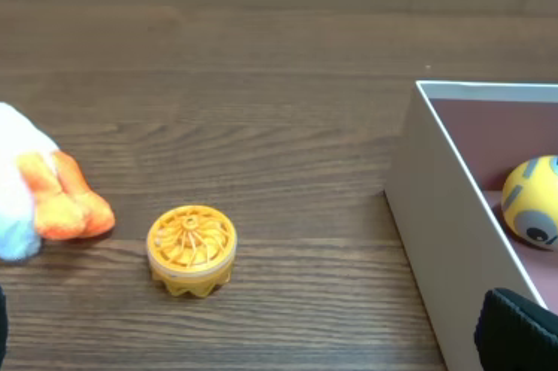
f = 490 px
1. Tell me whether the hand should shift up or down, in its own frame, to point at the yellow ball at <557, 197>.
Down.
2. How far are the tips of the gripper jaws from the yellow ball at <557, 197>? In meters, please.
Around 0.26 metres.
